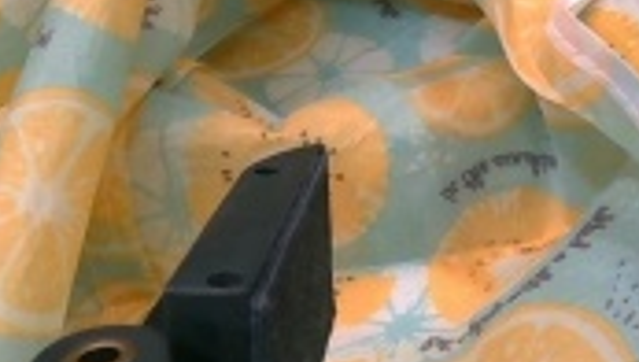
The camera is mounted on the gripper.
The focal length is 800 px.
Answer this for the image: point (522, 241) closer to the camera than point (548, 5)? Write 1 for yes and 0 for no.
0
Is point (349, 182) at a shallower depth than point (378, 27)? Write 1 for yes and 0 for no.
1
Figure out whether point (363, 12) or point (149, 97) is nearer the camera.
Should be point (149, 97).
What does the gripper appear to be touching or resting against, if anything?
Possibly the patterned fabric; contact isn't clear
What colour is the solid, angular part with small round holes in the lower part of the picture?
The angular part is black.
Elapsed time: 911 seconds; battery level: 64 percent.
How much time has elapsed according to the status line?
The elapsed time is 911 seconds.
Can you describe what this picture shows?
A dark gripper part is seen in front of crumpled, sheer fabric printed with citrus slices and bits of lettering.
Is the spot at (408, 75) farther from the camera than point (278, 9)? Write 1 for yes and 0 for no.
0
